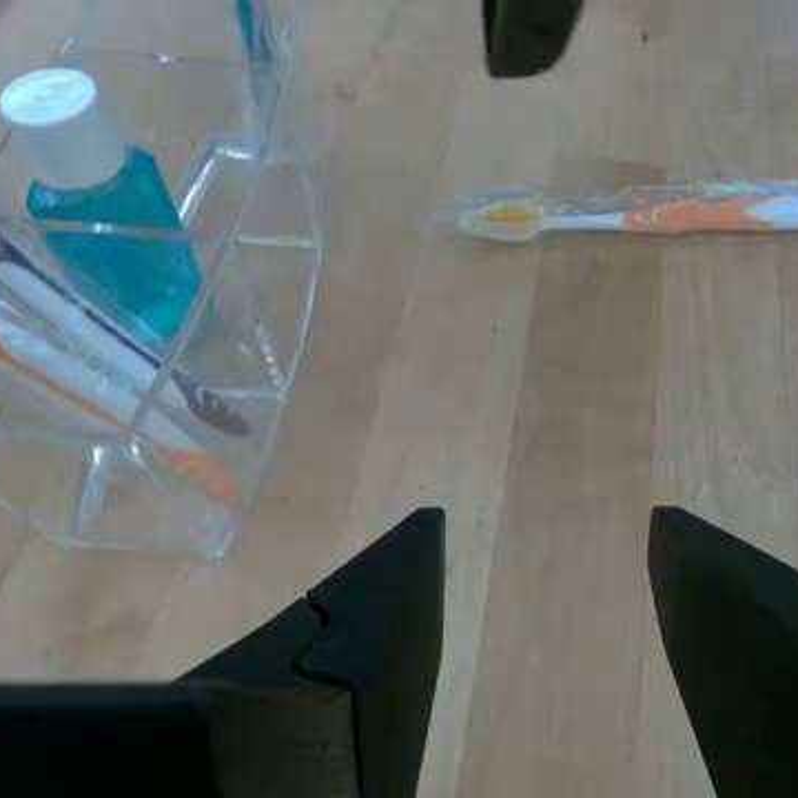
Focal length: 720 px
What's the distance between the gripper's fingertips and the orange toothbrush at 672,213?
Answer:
Around 8.4 inches, I'd say.
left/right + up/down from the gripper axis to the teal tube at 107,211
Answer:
It's 4.4 inches left and 1.5 inches up.
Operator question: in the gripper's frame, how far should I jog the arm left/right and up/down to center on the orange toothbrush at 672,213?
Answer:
You'd move 2.6 inches right and 1.2 inches up.
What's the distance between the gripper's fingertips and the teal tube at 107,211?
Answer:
Around 6.2 inches, I'd say.
